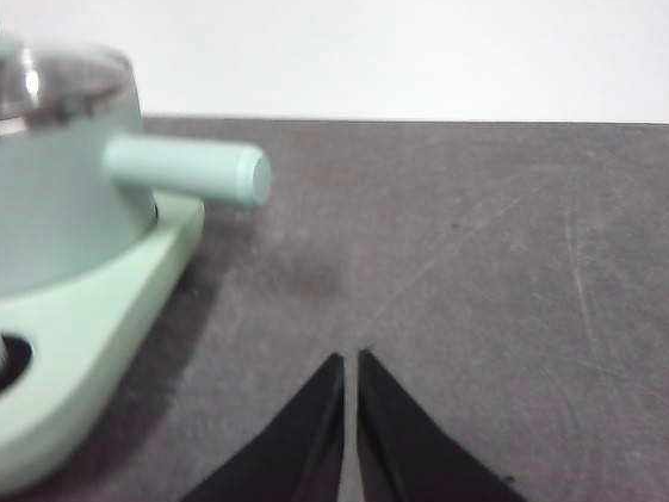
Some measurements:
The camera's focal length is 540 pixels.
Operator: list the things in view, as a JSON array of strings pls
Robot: ["pale green pot-like appliance with a handle and lid", "dark grey tabletop", "white wall", "black gripper fingers"]
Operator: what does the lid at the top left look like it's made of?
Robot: It looks like clear glass or plastic.
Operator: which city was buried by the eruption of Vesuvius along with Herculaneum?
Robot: Pompeii was buried along with Herculaneum in 79 AD.
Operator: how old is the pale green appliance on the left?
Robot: can't tell from the photo
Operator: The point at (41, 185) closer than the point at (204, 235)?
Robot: yep
